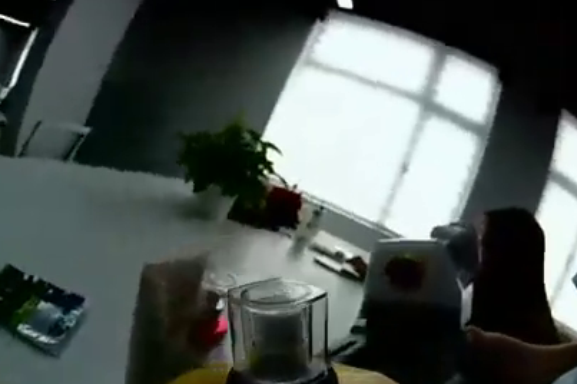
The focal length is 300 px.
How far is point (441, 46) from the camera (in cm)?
201.7
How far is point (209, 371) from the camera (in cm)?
10.3
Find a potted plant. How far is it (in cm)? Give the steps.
Location: (228, 165)
Opposite edges: (219, 130), (244, 205)
Apparent size = sqrt((244 - 219)^2 + (205 - 130)^2) = 79 px
True size: about 28.4 cm
Distance from the camera = focal length * true size / apparent size = 300 * 28.4 / 79 = 107.8 cm
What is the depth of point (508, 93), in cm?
186.5
